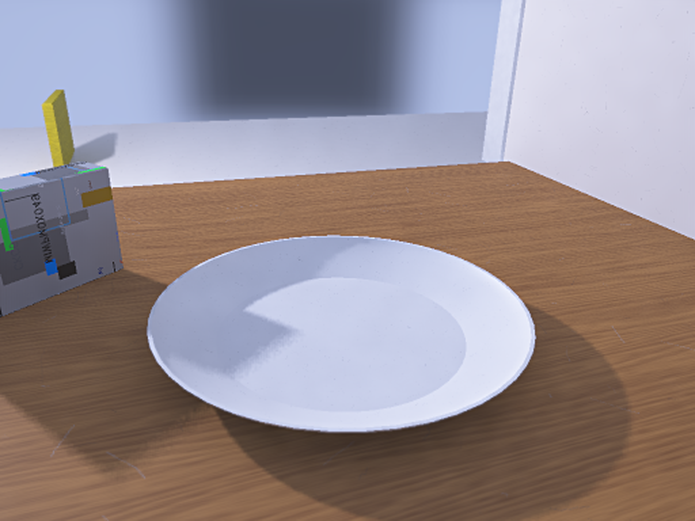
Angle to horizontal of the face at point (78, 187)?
90°
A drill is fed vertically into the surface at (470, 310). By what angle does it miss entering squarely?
24°
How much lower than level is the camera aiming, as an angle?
24°
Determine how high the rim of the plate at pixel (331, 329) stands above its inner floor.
1.8 centimetres
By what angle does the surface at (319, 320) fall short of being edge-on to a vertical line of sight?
90°
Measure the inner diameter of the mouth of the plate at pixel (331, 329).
20.5 centimetres
